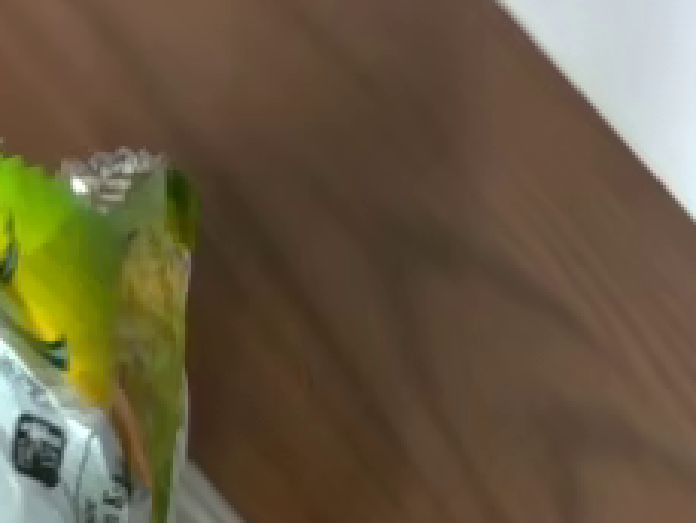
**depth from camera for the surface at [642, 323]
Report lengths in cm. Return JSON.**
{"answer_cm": 37.8}

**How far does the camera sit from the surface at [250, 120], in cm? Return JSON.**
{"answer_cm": 33.1}

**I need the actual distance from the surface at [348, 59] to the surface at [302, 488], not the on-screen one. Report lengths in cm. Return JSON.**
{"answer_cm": 14.7}

